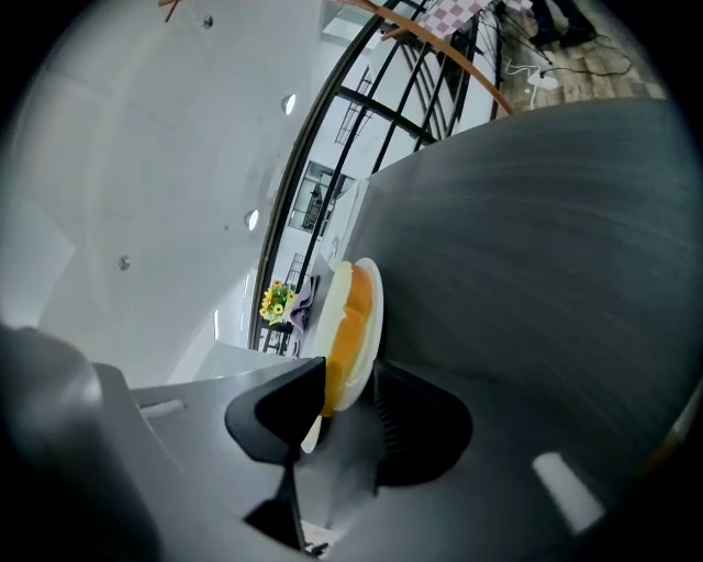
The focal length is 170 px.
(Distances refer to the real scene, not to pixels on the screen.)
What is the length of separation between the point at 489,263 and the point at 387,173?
0.21m

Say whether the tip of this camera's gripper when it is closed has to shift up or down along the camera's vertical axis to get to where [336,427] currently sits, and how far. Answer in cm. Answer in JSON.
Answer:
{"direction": "down", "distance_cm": 11.7}

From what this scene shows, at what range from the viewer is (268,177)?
4.84m

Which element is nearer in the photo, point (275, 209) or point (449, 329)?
point (449, 329)

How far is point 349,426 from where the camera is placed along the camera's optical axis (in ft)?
0.43

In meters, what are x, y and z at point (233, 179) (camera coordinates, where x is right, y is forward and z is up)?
(-2.886, 3.372, 2.534)

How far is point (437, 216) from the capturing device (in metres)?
0.11

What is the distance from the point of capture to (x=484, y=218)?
2.87 inches

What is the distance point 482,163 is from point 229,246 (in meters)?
5.38

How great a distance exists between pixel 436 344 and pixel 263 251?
86.8 cm

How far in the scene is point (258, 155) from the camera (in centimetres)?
386.5

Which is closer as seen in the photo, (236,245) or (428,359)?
(428,359)

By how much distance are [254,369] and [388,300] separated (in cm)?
42.5

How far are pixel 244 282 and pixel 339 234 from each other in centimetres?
510.2

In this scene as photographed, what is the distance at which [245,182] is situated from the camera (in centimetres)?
388.0

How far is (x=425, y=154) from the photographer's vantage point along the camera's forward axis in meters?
0.14

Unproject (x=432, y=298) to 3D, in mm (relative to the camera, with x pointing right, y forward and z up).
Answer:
(55, 100, -12)

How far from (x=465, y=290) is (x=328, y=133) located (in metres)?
7.73

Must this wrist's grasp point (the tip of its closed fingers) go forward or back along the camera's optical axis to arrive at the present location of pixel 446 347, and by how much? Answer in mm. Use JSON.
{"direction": "back", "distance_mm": 26}

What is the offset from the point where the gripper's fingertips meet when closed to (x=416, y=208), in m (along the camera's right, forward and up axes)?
(0.069, 0.030, 0.117)

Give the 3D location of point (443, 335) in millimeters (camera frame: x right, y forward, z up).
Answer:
(55, 85, -32)

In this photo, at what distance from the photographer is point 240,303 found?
451.9cm

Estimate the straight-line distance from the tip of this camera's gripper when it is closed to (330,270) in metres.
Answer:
0.30

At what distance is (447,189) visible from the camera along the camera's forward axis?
10.3 centimetres

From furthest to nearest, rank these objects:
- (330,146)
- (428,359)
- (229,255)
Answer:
(330,146) → (229,255) → (428,359)

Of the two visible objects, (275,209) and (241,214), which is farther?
(241,214)

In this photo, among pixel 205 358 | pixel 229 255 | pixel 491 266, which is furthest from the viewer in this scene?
pixel 229 255
